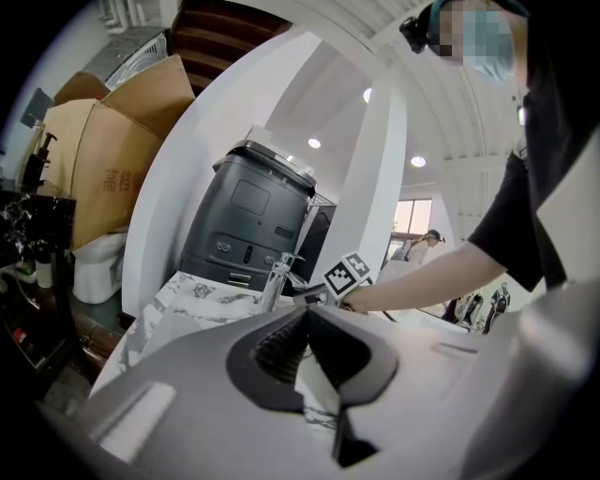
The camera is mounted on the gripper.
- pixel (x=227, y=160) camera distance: 22.4 in
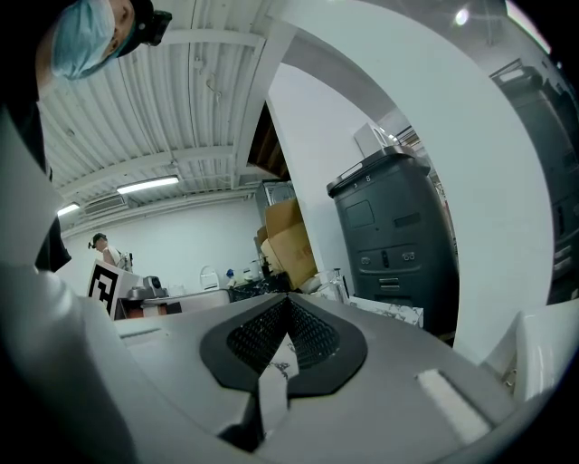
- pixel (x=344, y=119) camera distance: 65.6 in
